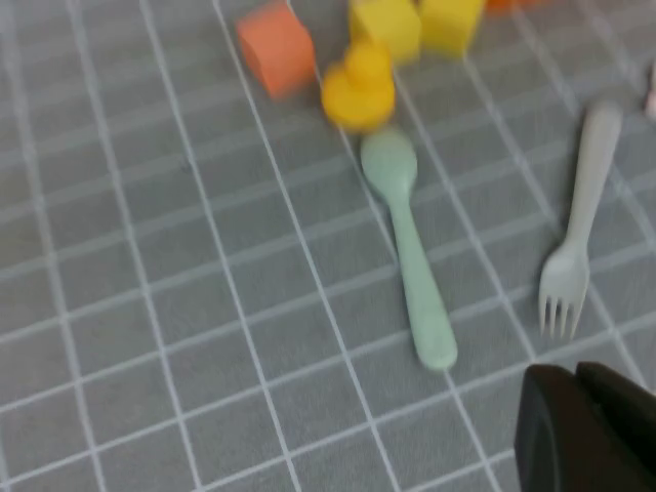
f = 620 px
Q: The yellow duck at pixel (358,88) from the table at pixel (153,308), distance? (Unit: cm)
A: 19.1 cm
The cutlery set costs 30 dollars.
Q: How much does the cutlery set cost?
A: 30 dollars
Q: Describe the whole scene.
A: A grey surface with a grid of white lines holds a pale green spoon, a light grey fork, a small yellow duck and some orange and yellow blocks. The blocks are near the top edge, and a dark object, probably part of the gripper, shows at the bottom right.
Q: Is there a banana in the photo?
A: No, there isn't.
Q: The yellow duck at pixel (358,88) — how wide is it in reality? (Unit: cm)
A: 4.7 cm
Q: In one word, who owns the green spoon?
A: Unknown
